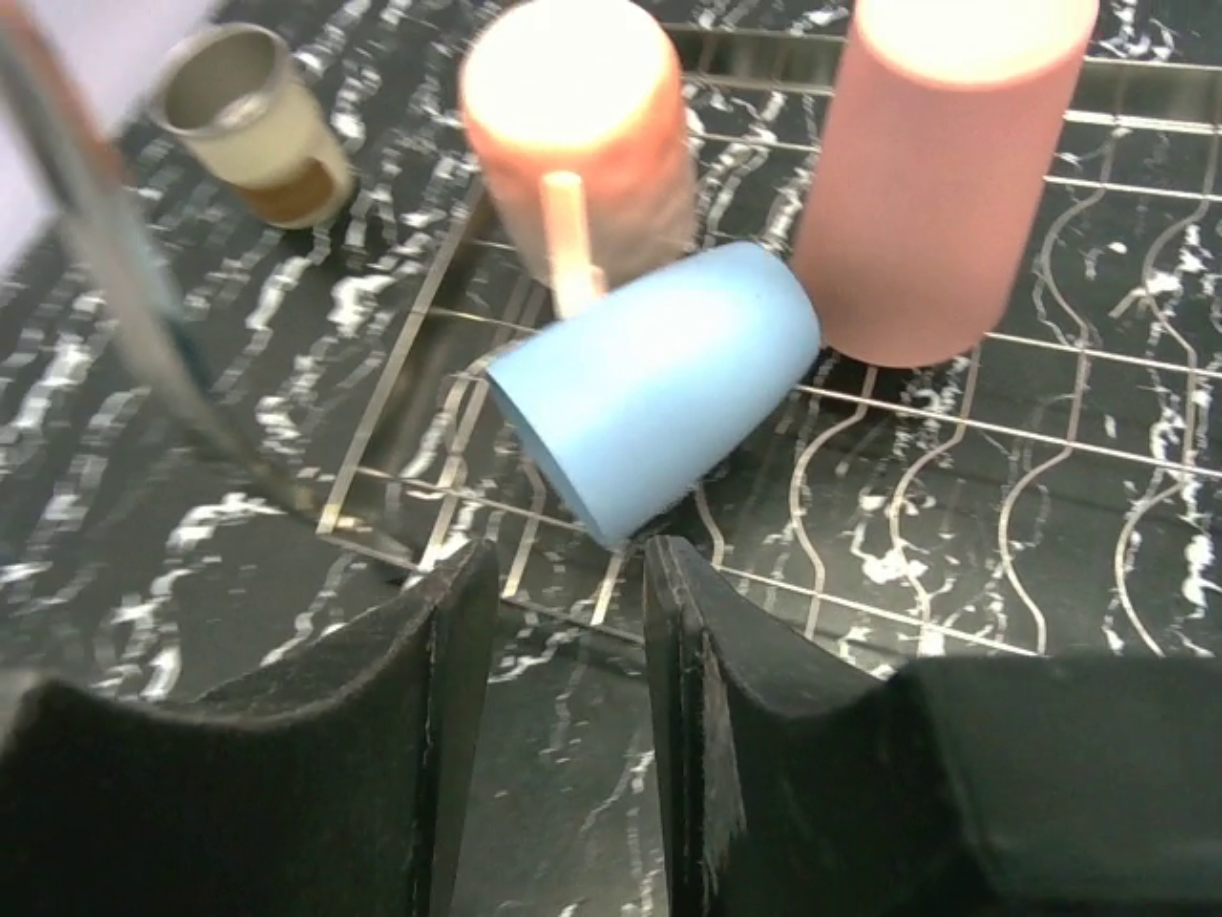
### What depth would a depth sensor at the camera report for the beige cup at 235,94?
16.5 inches

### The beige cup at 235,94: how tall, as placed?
3.2 inches

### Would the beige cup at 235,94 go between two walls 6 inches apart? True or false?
True

